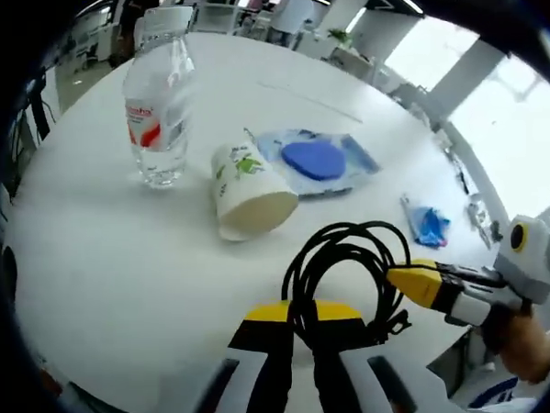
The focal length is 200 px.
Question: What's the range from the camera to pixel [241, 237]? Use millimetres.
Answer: About 189 mm from the camera.

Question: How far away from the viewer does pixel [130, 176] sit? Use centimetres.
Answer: The camera is 18.3 cm from pixel [130, 176].

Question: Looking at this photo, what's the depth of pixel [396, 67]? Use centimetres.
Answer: 260.1 cm, roughly.

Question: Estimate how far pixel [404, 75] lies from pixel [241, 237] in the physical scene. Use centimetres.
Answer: Roughly 410.0 cm.

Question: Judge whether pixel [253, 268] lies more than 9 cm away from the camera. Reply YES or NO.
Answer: YES

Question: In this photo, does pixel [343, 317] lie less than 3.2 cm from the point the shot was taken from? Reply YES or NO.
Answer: NO

